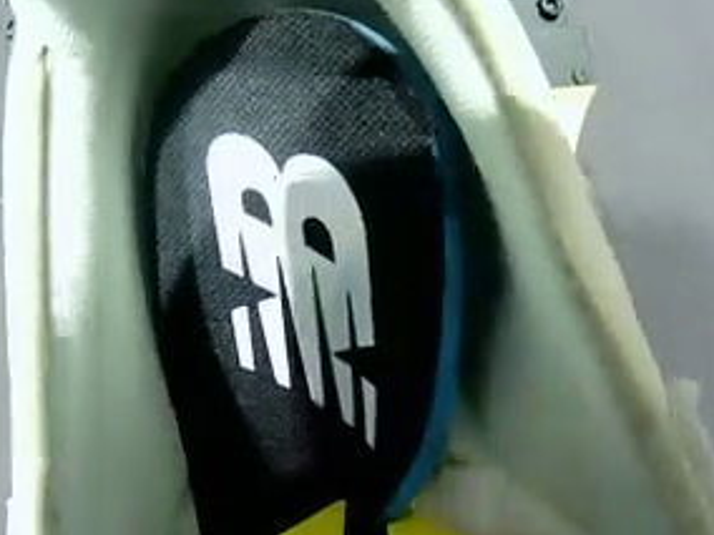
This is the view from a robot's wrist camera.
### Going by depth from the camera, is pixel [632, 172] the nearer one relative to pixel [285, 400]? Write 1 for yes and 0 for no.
0

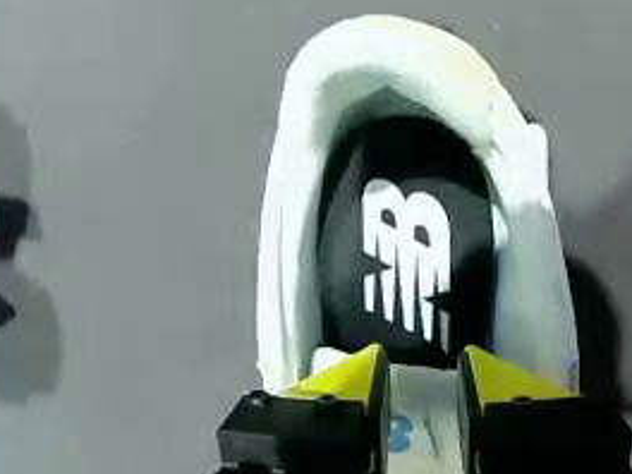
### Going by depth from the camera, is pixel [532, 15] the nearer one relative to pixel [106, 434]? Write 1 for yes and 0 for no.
1

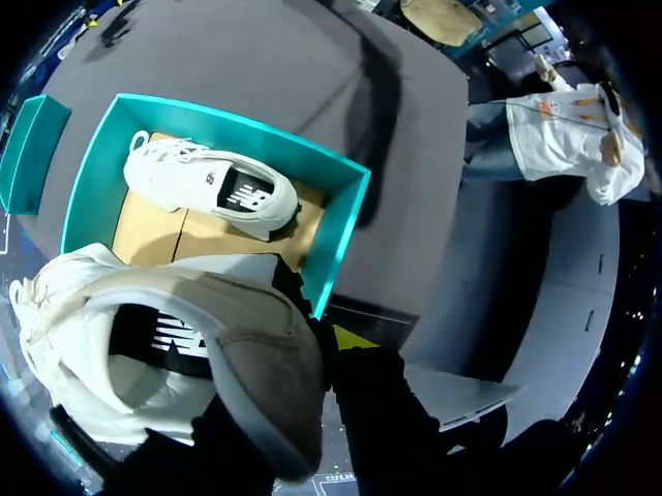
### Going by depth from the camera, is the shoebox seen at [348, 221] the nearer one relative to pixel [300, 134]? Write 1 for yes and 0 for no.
1

